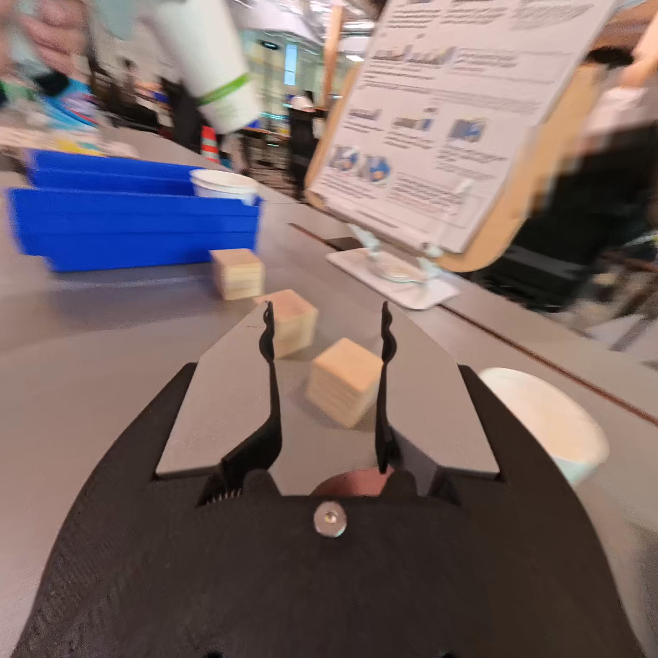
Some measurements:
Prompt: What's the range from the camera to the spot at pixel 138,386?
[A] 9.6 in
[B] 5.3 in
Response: A

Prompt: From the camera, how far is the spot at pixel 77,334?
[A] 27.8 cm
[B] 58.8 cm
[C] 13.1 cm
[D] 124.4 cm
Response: A

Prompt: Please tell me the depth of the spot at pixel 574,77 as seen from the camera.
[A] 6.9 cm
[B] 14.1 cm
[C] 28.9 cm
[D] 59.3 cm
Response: C

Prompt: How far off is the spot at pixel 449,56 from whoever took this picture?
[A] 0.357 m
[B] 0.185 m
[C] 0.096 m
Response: A

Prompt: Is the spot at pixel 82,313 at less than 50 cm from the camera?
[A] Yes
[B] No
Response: A

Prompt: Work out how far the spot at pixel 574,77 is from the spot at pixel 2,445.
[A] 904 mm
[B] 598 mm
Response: B

